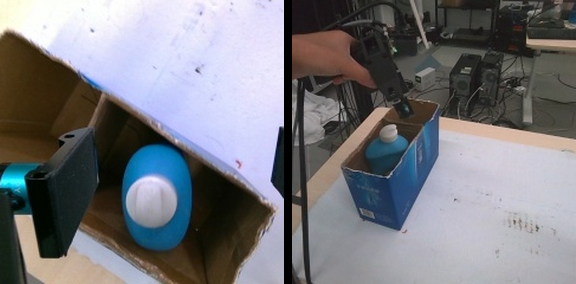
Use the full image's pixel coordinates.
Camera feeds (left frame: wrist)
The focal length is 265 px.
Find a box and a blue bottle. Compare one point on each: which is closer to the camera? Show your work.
Box: at (19, 107), depth ≈ 27.8 cm
Blue bottle: at (158, 203), depth ≈ 16.2 cm
Comparison: 16.2 < 27.8
Answer: blue bottle
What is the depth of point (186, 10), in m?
0.351
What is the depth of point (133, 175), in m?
0.179
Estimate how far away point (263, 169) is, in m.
0.349
